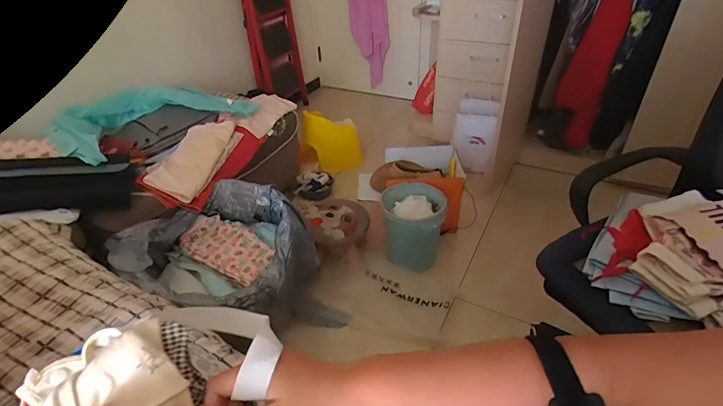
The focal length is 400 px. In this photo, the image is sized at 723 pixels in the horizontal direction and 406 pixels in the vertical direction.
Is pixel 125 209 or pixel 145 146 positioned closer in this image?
pixel 125 209

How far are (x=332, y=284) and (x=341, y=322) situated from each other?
0.154 meters

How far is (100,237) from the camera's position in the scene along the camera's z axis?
3.820ft

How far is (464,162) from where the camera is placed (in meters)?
2.072

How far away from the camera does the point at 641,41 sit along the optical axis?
1768 mm

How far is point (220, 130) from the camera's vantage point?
1.550m

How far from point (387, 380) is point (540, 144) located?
7.331 ft

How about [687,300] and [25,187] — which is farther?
[25,187]

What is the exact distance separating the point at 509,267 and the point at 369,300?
0.729 metres

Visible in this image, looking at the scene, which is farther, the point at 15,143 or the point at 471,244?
the point at 471,244

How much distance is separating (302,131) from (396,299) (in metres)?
1.071

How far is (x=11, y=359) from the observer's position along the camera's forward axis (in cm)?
66.9

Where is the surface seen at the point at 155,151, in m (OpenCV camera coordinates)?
(-0.809, -0.202, 1.561)

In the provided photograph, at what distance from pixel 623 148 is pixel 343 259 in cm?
162.6

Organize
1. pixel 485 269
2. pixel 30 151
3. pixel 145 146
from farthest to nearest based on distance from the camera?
pixel 485 269
pixel 145 146
pixel 30 151

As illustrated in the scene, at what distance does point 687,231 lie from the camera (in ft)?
2.518

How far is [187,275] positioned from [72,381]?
1.052 meters

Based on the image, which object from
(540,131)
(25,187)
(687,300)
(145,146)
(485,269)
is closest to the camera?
(687,300)

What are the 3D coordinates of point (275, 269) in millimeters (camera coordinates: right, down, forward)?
(-243, 188, 1119)

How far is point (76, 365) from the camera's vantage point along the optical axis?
13.30 inches

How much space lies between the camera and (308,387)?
30.0 centimetres

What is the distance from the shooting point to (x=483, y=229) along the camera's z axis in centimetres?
173.8

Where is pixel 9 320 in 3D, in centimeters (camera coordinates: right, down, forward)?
(-66.3, 22.1, 74.8)
